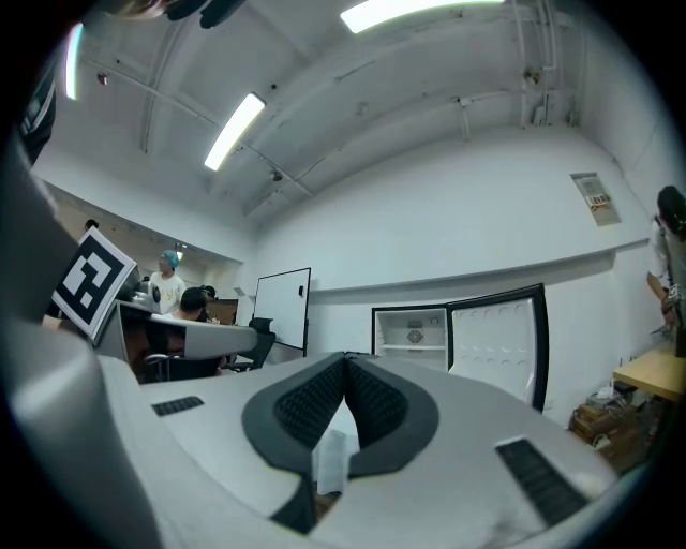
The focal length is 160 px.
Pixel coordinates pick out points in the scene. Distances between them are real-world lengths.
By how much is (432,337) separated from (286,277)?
5.840 ft

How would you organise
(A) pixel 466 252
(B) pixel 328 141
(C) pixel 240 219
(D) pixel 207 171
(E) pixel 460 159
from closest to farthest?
(A) pixel 466 252 → (E) pixel 460 159 → (B) pixel 328 141 → (D) pixel 207 171 → (C) pixel 240 219

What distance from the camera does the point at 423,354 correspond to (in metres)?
0.859

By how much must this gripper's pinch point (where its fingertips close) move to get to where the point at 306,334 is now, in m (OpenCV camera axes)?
(-0.396, 0.597, 1.532)

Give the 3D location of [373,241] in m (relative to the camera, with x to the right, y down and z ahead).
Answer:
(0.301, -0.317, 1.613)

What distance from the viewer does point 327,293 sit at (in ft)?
6.393

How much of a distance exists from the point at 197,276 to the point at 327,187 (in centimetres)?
501.5

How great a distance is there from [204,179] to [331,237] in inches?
116.85

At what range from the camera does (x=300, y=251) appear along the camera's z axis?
2278mm

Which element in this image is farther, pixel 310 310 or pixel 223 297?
pixel 223 297

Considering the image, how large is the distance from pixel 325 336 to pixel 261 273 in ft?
5.971

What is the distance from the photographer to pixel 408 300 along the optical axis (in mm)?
1374

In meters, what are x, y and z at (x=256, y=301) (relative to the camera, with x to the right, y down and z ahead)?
(-1.394, 0.462, 2.389)

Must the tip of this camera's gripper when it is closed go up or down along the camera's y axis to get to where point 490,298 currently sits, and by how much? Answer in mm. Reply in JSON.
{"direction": "down", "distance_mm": 40}

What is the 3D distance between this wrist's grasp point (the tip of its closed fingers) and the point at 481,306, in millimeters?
661

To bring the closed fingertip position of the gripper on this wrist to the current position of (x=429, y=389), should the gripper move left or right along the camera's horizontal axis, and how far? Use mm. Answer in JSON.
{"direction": "right", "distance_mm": 45}

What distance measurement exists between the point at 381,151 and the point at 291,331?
2.458m

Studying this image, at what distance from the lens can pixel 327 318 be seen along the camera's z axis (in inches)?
73.06

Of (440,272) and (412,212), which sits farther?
(412,212)

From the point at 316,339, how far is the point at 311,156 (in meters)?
2.430

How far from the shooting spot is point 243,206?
10.189 feet

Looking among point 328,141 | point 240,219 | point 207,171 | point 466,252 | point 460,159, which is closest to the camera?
point 466,252

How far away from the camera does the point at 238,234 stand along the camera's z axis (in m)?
3.079

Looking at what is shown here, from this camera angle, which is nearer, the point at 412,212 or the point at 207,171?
the point at 412,212

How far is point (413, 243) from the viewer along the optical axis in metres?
1.364

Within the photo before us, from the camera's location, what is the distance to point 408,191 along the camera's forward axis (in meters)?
1.518

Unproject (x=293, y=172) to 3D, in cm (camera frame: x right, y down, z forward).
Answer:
(-76.5, -152.2, 215.5)
